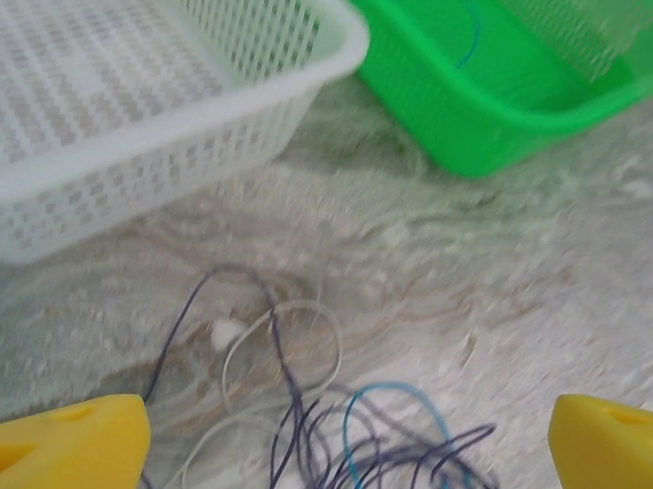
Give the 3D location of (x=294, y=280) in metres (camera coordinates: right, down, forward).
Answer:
(-0.020, 0.023, 0.285)

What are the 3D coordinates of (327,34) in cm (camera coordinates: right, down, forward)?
(0.1, -12.5, 26.8)

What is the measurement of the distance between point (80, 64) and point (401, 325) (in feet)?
1.008

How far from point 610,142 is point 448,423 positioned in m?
0.313

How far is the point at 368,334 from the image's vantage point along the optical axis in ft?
0.898

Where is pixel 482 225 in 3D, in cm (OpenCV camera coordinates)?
(11.6, -1.4, 33.0)

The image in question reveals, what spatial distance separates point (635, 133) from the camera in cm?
41.6

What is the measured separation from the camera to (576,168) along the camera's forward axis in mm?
378

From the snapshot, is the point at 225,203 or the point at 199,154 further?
the point at 225,203

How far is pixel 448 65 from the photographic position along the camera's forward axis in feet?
0.865

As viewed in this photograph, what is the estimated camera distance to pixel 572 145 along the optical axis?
1.289 ft

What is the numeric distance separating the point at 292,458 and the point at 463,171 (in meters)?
0.232

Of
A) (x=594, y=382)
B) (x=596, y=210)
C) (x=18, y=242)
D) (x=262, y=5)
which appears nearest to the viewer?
(x=18, y=242)

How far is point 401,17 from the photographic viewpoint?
28.0 centimetres

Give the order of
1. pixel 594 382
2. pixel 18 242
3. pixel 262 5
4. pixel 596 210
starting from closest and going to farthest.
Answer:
pixel 18 242 < pixel 594 382 < pixel 262 5 < pixel 596 210

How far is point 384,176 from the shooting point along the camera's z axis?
34.2 centimetres

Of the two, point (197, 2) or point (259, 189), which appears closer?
point (259, 189)

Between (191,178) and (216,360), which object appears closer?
(216,360)

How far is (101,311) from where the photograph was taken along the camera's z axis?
258 millimetres

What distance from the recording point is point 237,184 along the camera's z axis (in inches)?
12.52

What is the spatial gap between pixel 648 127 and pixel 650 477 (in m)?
0.473

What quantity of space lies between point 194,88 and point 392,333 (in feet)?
0.781

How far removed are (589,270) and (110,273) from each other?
32.8 centimetres
